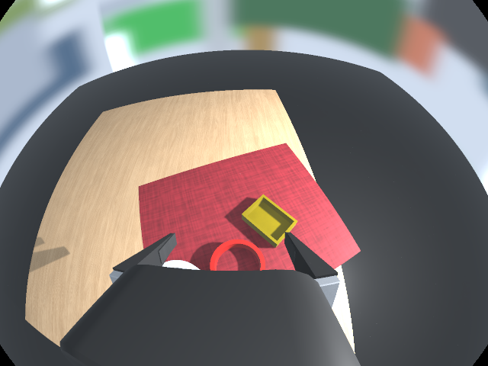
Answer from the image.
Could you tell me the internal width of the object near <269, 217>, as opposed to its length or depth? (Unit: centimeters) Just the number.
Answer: 5
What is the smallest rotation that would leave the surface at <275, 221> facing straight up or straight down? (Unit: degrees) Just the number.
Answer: 0
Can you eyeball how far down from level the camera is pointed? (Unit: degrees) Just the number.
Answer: 54
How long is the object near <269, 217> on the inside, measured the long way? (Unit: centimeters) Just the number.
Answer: 8
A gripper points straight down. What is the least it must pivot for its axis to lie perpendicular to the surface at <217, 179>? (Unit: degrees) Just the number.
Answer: 0
